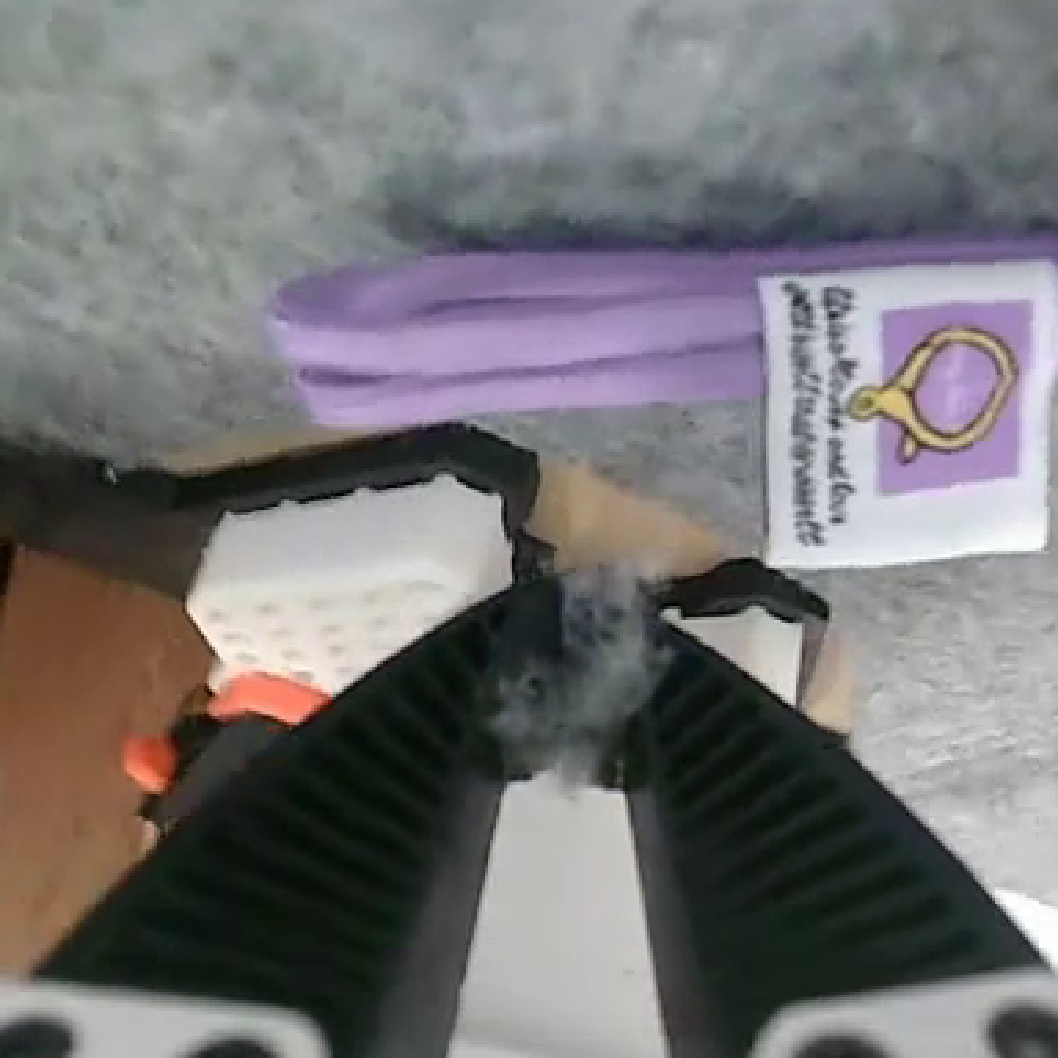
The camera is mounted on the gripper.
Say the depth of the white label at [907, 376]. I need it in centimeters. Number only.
13
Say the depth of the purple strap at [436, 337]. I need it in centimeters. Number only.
13
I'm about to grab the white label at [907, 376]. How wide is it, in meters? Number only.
0.03
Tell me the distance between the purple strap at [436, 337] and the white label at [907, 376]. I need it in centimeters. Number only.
5
